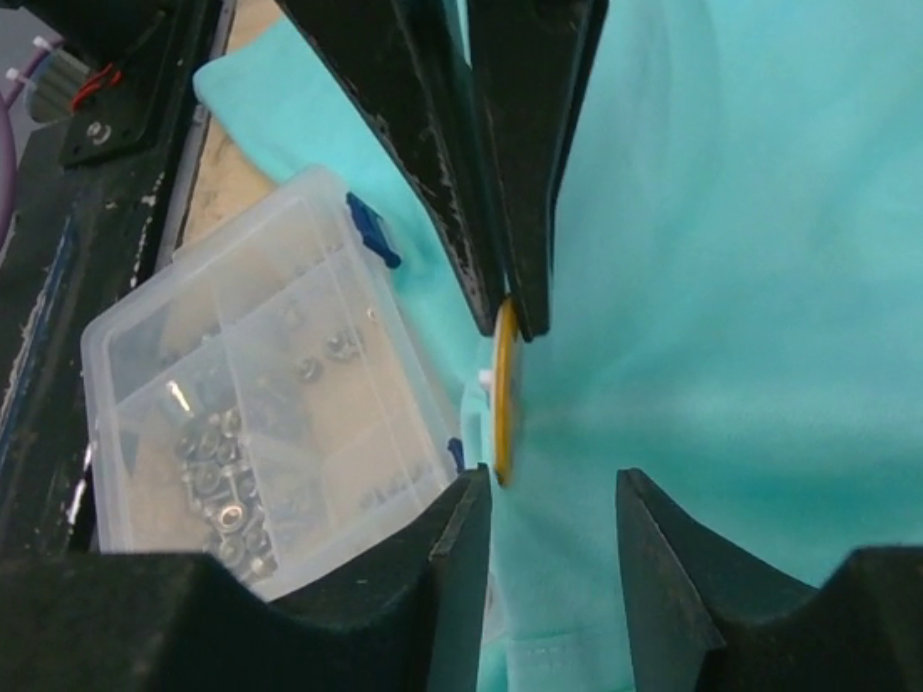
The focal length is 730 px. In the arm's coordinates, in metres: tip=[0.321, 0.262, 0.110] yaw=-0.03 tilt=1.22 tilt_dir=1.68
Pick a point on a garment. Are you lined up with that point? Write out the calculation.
Garment: pixel (903, 339)
Where the gripper would land if lowered vertically: (663, 544)
Error right in the image: about 0.081 m
Error up in the image: about 0.056 m
Image right, in the arm's axes = (cos(yaw), sin(yaw)) = (cos(-0.03), sin(-0.03)) = (1.000, -0.030)
Image up, in the arm's axes = (-sin(yaw), cos(yaw)) = (0.030, 1.000)
Move = error right * image right + error up * image up = 0.081 * (1.000, -0.030) + 0.056 * (0.030, 1.000) = (0.083, 0.054) m
New position = tip + move = (0.321, 0.262) + (0.083, 0.054) = (0.404, 0.316) m
Length of the move = sqrt(0.083^2 + 0.054^2) = 0.099 m
Lined up (within 0.02 m)? 0.099 >= 0.02, so no
